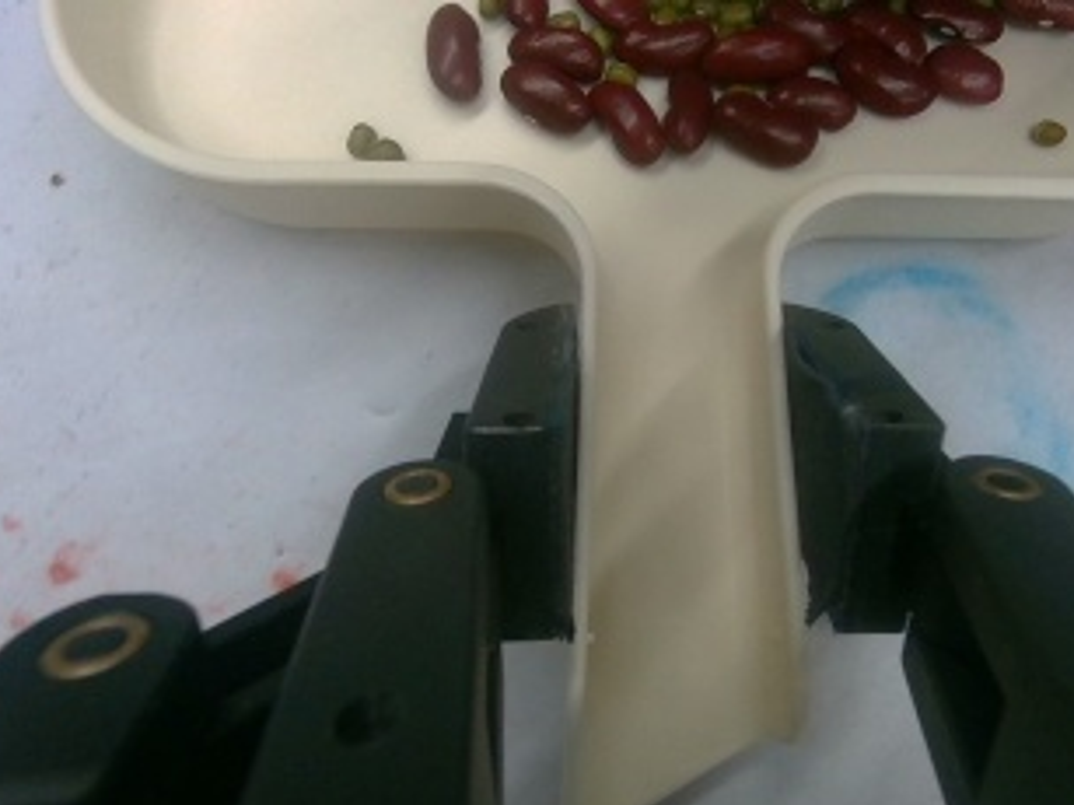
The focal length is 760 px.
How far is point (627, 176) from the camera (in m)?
0.115
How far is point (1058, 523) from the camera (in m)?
0.067
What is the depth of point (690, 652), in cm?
9.8
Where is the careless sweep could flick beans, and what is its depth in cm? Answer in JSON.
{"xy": [715, 68], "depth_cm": 11.6}
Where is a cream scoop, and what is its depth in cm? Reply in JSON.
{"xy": [680, 225], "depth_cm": 11.3}
